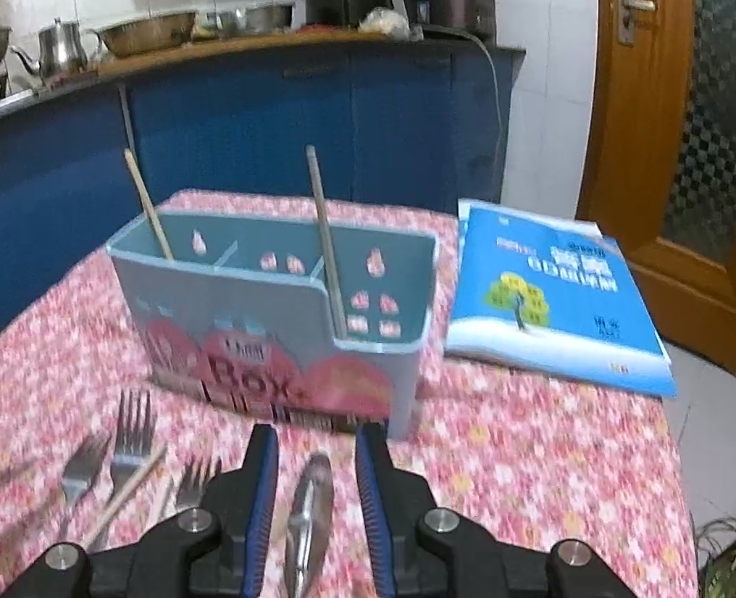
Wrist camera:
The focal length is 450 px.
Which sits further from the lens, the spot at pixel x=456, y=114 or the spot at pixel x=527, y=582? The spot at pixel x=456, y=114
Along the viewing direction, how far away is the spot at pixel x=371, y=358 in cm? 22.5 cm
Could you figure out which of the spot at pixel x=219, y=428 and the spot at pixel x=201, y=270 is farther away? The spot at pixel x=219, y=428
